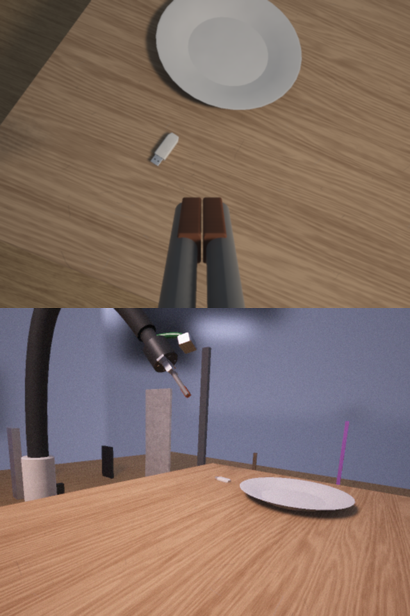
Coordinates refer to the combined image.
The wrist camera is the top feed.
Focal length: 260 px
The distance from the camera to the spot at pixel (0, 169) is 32 cm.
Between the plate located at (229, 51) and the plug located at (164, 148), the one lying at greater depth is the plate.
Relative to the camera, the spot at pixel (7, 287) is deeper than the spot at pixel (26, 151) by 61 cm.
